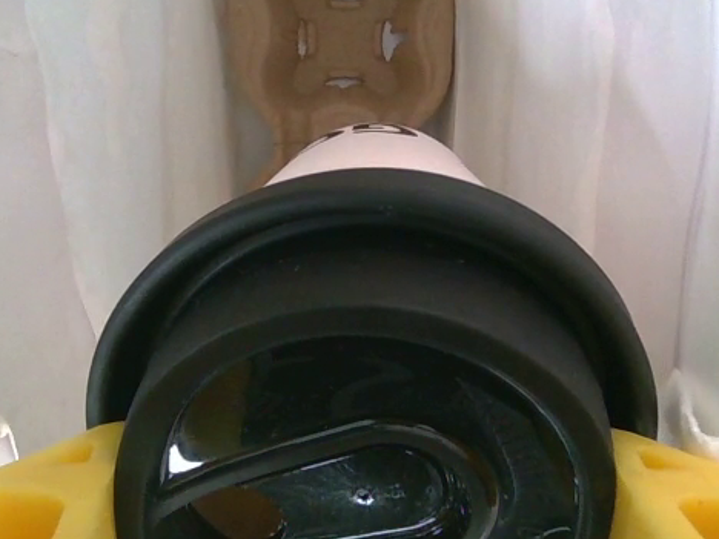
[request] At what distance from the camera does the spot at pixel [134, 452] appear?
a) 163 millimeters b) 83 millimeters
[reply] b) 83 millimeters
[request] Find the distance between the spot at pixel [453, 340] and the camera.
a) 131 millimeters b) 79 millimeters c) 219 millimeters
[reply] b) 79 millimeters
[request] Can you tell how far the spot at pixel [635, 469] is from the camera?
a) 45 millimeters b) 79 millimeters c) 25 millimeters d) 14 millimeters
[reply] b) 79 millimeters
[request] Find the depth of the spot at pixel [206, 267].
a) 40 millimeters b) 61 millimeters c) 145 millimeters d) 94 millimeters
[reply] d) 94 millimeters
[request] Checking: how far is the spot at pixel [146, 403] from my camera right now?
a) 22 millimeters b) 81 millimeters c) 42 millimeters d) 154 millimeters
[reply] b) 81 millimeters
